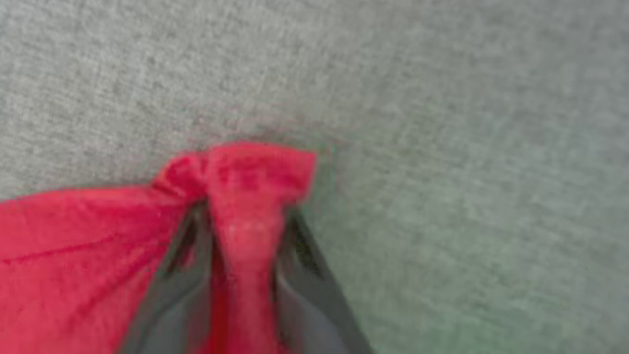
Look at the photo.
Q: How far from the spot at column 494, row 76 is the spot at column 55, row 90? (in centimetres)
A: 8.7
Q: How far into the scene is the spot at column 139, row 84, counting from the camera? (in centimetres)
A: 8.6
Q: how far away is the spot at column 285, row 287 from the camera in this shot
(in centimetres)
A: 7.6
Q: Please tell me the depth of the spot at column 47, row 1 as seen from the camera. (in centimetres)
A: 8.4
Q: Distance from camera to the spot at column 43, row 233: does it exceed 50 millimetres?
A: Yes.
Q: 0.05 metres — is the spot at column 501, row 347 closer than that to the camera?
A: No.
